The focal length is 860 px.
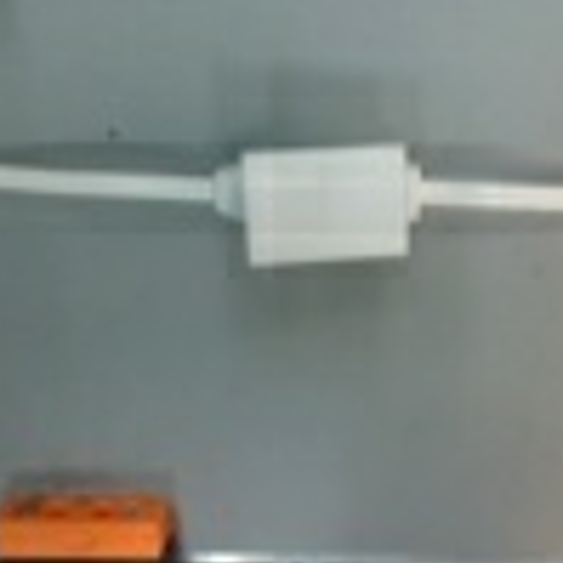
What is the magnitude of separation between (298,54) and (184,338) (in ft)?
0.311

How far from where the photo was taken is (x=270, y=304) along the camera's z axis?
27.0cm

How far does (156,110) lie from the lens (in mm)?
253

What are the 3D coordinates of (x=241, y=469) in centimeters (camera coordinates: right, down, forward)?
(-1.4, 6.4, 29.0)

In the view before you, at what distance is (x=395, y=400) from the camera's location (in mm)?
276

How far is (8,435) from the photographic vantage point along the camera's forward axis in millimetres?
296

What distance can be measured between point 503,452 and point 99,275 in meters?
0.142

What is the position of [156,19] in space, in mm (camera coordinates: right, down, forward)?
(-34, -71, 245)

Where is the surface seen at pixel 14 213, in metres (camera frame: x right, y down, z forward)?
(-0.081, -0.020, 0.270)

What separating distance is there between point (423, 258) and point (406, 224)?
1.7 centimetres

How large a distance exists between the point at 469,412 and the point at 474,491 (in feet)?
0.099

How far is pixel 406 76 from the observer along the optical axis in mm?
242

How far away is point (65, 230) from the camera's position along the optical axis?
0.885 ft

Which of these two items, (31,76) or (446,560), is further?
(446,560)

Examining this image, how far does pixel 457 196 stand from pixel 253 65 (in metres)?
0.068

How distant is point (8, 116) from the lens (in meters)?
0.258

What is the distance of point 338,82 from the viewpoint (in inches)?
9.63

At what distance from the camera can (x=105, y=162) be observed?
0.259m

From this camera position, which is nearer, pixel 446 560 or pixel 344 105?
pixel 344 105

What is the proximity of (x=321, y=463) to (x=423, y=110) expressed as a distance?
0.394 feet

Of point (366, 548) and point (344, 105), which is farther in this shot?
point (366, 548)
